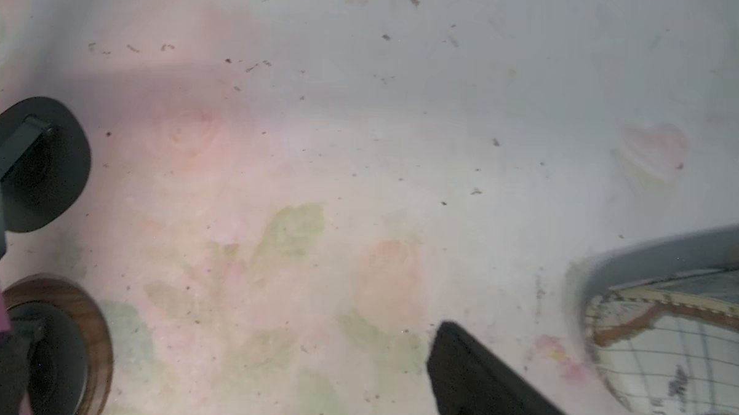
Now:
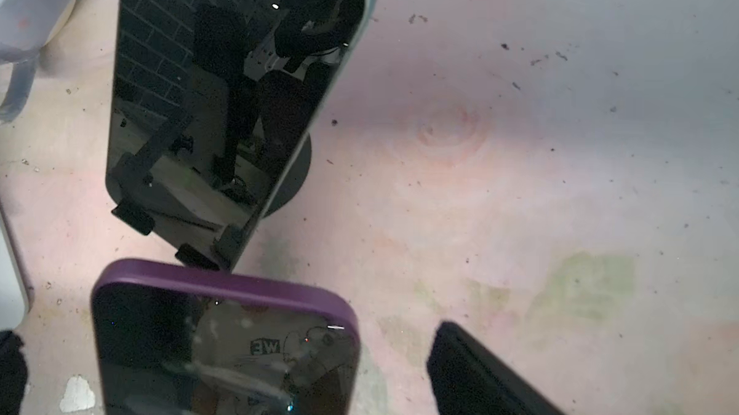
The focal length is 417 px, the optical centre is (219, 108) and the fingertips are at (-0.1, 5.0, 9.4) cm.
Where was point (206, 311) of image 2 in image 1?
out of view
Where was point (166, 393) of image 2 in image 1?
out of view
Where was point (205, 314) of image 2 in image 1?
out of view
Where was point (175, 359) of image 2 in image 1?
out of view
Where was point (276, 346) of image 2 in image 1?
out of view
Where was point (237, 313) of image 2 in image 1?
out of view
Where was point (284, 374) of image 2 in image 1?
out of view
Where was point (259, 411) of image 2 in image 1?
out of view
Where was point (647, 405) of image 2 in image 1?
[336, 314]
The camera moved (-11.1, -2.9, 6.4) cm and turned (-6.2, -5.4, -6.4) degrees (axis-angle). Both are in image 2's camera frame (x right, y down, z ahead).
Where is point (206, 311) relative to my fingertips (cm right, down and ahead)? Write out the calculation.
Match in image 1: out of view, so can't triangulate
Depth by eye ≈ 10.4 cm
Right of the camera ≈ -0.3 cm
Down from the camera ≈ 4.7 cm
Offset = (right, down, depth) − fingertips = (-0.3, 4.7, 10.4) − (-0.1, 5.0, 9.4) = (-0.2, -0.3, 1.0) cm
Would closing now pinch that exact spot? maybe
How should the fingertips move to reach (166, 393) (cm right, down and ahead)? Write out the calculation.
Match in image 1: out of view, so can't triangulate
Depth by eye ≈ 11.8 cm
Right of the camera ≈ -1.5 cm
Down from the camera ≈ 7.5 cm
Offset = (right, down, depth) − fingertips = (-1.5, 7.5, 11.8) − (-0.1, 5.0, 9.4) = (-1.4, 2.5, 2.4) cm
Would closing now pinch that exact spot? no
